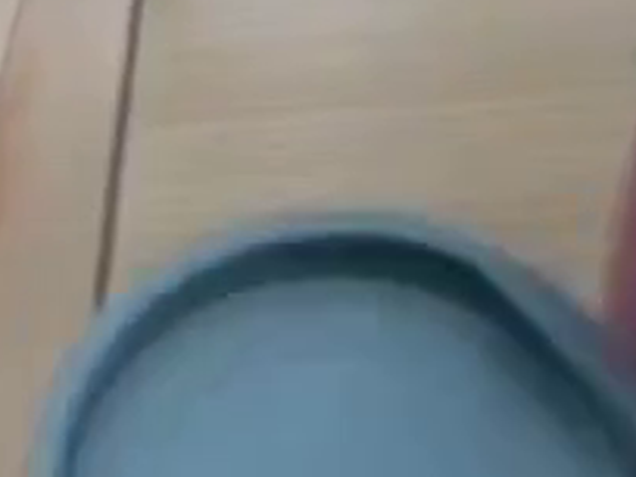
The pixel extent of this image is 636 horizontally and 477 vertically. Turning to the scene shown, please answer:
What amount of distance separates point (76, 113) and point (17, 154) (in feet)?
0.070

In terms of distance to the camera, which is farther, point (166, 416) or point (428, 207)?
point (428, 207)

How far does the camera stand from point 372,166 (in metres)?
0.209

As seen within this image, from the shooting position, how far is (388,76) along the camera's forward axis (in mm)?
226

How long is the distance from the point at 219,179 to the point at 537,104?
6.8 centimetres

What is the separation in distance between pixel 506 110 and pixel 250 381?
134 millimetres

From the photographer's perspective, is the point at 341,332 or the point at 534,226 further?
the point at 534,226

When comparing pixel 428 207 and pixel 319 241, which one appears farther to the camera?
pixel 428 207

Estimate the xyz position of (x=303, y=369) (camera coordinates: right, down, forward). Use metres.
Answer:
(-0.001, 0.013, 0.098)

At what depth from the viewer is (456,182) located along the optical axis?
20.5cm

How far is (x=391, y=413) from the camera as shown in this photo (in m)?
0.095

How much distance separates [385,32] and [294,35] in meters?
0.021

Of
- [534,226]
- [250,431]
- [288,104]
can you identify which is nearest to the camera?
[250,431]

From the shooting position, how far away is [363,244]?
102mm

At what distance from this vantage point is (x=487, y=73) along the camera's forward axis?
225mm

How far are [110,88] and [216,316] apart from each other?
0.211 metres

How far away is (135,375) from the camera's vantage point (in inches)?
3.84

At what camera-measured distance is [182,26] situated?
9.55 inches

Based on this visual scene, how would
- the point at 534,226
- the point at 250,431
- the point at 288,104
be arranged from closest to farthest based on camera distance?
the point at 250,431, the point at 534,226, the point at 288,104

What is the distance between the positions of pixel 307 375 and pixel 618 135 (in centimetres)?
13.2

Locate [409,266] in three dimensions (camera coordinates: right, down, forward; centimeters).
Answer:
(0.9, 0.3, 10.2)

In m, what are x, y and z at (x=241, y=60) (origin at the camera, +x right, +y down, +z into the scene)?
(-0.017, -0.039, 0.234)

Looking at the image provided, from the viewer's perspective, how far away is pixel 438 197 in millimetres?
202
